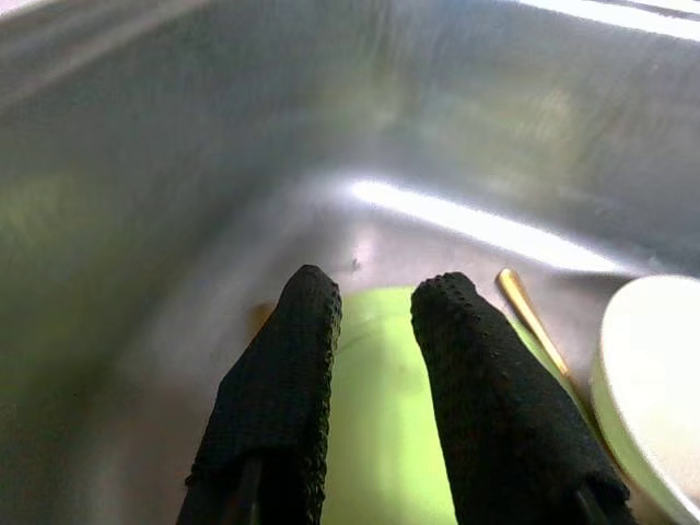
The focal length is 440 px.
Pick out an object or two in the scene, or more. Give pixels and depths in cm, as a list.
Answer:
- gold utensil [531,316]: 31.0 cm

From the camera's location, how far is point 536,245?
13.23 inches

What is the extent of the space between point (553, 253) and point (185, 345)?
0.274 m

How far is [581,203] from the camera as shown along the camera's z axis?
31.1 centimetres

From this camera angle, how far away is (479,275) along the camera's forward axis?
330 mm

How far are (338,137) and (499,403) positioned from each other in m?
0.274

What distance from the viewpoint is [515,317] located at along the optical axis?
12.39 inches

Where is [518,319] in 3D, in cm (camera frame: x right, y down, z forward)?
(12.2, 4.6, 31.3)

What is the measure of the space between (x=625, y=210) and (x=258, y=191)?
0.844 ft

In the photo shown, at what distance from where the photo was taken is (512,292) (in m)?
0.321

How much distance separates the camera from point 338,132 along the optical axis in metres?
0.310

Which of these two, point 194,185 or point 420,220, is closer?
point 194,185

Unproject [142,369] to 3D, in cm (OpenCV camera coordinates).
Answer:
(-11.5, 6.2, 23.8)

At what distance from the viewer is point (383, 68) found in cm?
28.5

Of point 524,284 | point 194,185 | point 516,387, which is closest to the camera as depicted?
point 516,387

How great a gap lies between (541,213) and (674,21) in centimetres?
13.5

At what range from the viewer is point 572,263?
336 millimetres

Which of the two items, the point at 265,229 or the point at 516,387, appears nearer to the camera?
the point at 516,387
